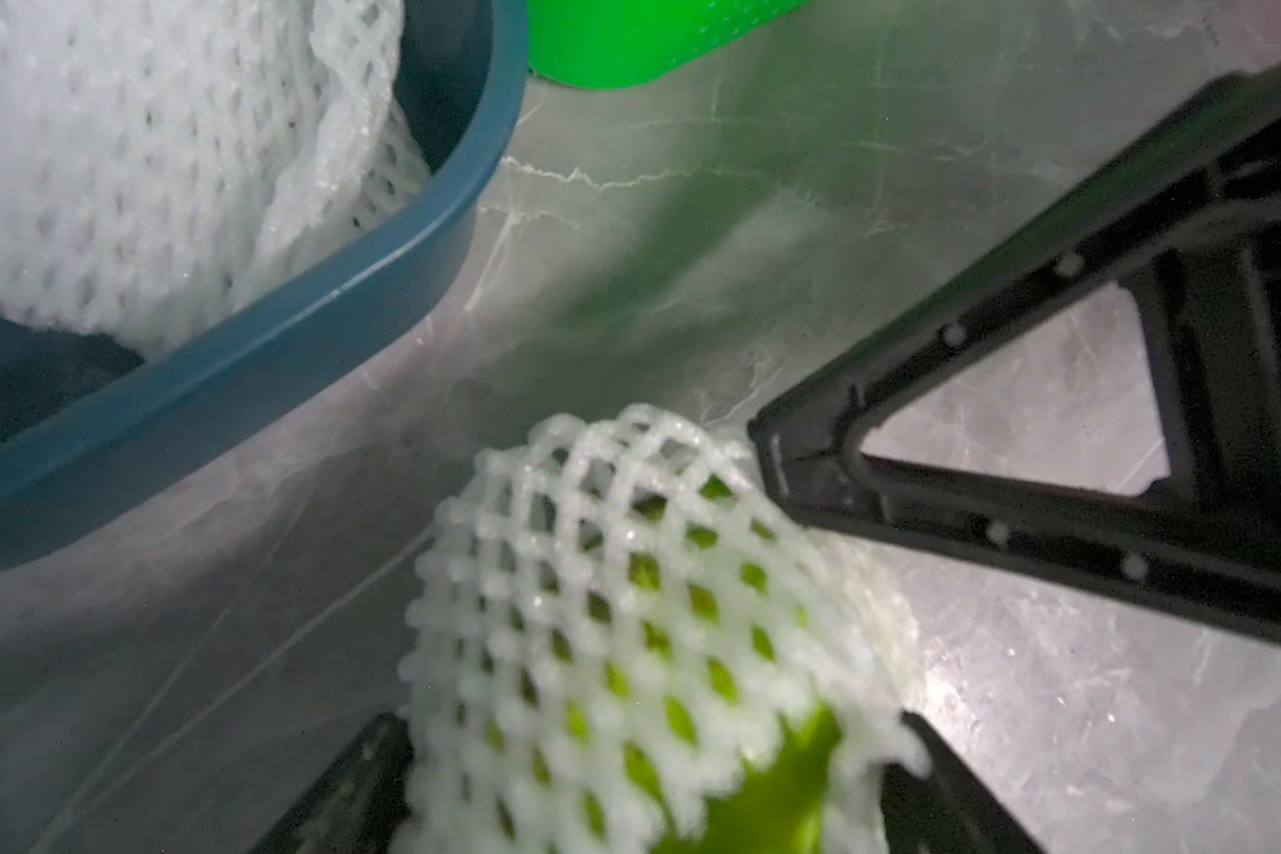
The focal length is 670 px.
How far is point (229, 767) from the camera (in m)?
0.13
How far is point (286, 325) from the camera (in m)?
0.09
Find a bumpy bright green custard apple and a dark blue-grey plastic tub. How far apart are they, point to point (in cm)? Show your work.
Bumpy bright green custard apple: pixel (654, 669), depth ≈ 8.1 cm
Dark blue-grey plastic tub: pixel (11, 387), depth ≈ 13.6 cm
Gap in the image plane ≈ 13.5 cm
Depth gap = 13.6 - 8.1 = 5.5 cm
Total distance = √(gap in the image plane² + depth gap²) = √(13.5² + 5.5²) = 14.6 cm
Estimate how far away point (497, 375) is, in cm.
16.3
